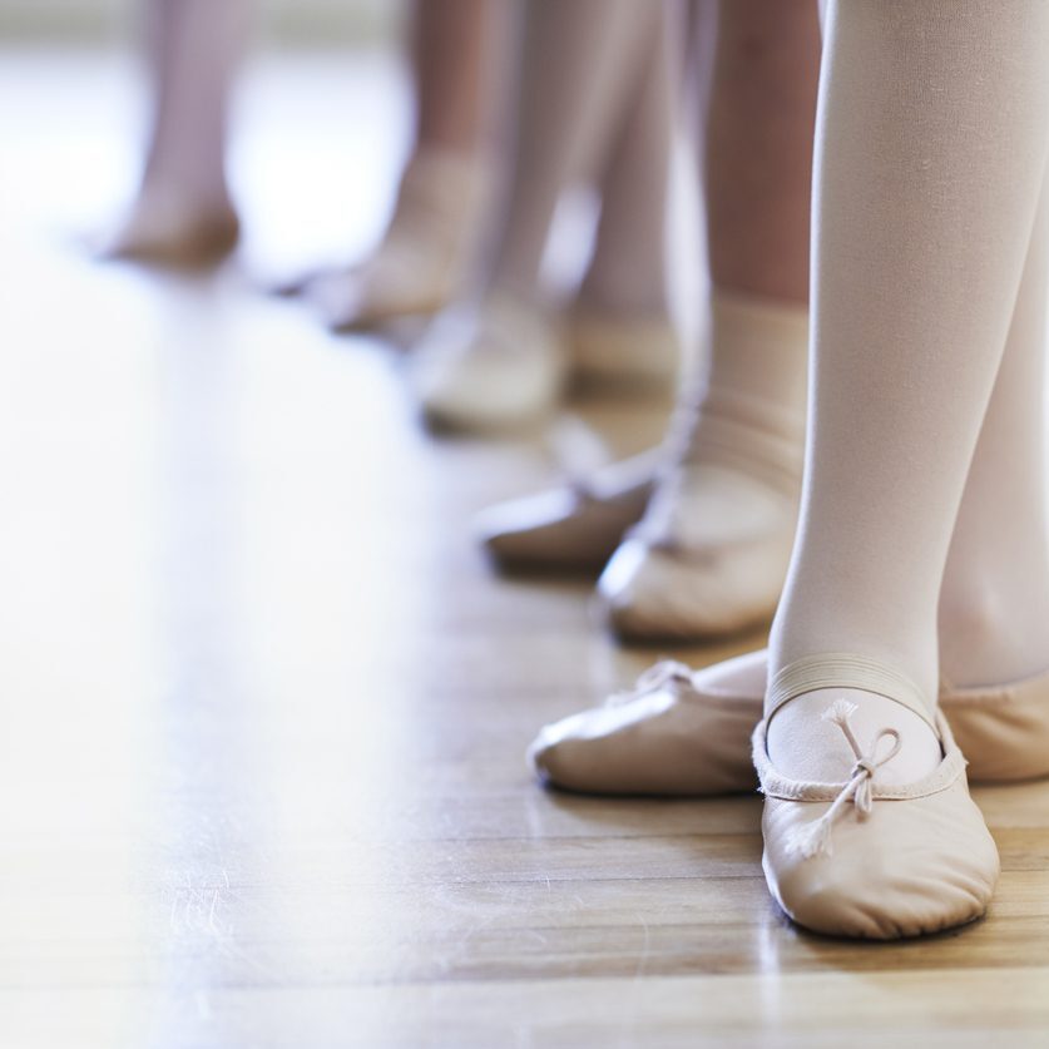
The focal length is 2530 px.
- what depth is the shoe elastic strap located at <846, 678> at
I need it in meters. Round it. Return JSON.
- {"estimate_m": 0.74}
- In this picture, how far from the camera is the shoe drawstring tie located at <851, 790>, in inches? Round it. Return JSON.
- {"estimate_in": 28}
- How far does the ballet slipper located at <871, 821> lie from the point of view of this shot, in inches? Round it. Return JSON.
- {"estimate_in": 28}
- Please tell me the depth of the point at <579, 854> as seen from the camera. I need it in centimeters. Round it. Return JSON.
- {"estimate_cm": 75}
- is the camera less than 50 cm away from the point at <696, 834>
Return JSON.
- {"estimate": false}
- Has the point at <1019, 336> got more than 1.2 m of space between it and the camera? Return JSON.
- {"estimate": false}
